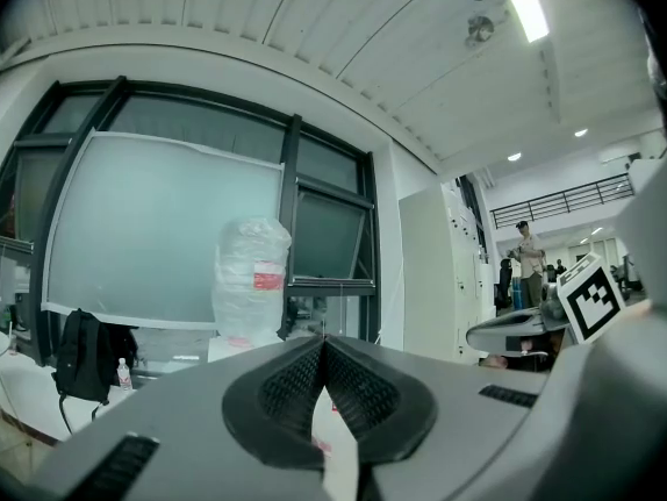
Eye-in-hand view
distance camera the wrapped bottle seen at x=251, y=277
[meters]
It's roughly 0.545 m from the lens.
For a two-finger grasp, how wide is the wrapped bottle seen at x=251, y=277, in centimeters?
24.4 cm wide.
